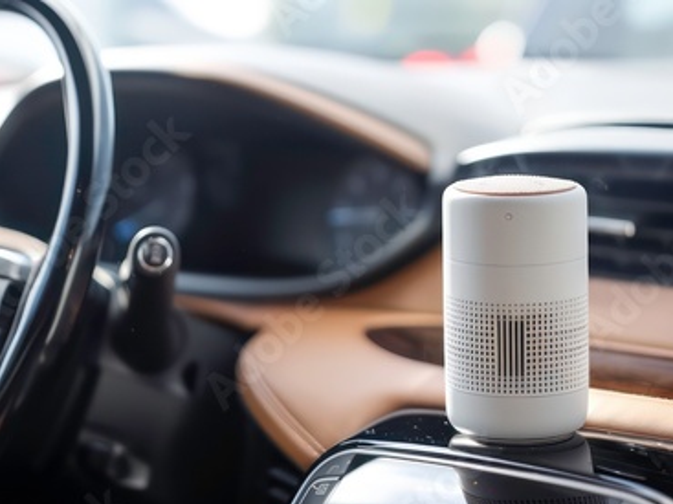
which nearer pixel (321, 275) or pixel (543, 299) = pixel (543, 299)
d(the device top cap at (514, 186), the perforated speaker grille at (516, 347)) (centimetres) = 9.6
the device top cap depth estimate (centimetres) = 115.6
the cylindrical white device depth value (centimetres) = 113.4
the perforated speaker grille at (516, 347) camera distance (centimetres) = 114.1
